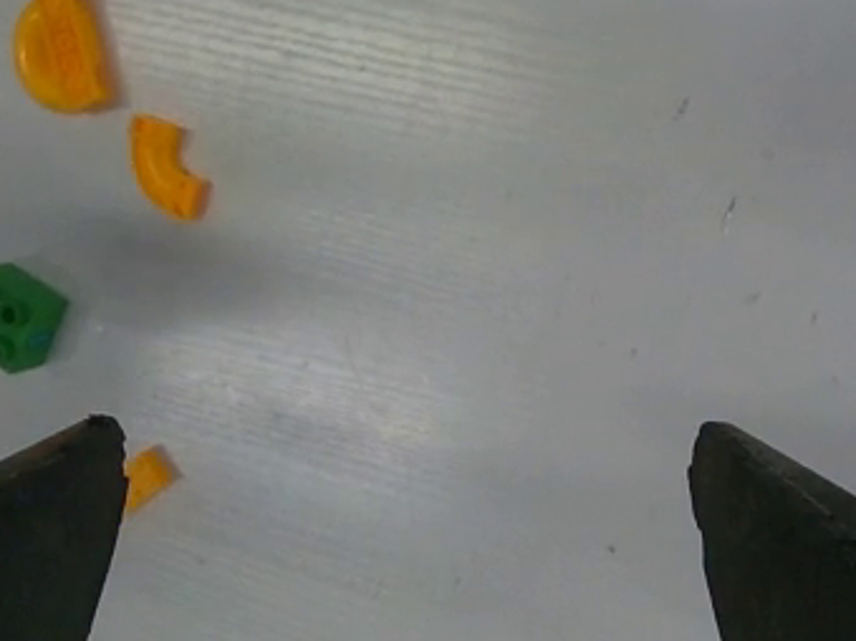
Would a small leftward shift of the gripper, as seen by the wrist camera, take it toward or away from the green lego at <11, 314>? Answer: toward
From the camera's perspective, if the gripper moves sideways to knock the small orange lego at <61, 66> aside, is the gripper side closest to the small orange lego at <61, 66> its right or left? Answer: left
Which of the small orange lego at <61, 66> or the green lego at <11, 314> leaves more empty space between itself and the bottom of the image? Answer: the small orange lego
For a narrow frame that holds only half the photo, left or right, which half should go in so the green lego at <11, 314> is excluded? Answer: right
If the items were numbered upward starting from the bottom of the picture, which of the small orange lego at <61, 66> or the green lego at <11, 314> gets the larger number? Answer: the small orange lego
